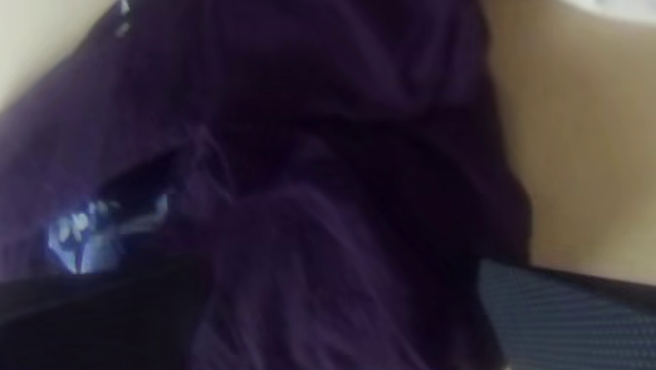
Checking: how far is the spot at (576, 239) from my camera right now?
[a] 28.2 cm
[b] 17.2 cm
[b]
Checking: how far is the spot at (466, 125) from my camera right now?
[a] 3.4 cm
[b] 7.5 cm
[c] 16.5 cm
[c]
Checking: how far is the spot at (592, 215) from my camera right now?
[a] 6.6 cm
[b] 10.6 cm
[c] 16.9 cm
[c]
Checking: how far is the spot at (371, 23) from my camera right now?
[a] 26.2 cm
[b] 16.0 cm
[b]
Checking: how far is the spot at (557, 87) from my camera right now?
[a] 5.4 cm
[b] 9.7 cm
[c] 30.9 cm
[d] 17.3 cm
[d]
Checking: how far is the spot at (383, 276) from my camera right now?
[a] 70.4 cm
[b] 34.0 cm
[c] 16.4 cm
[c]
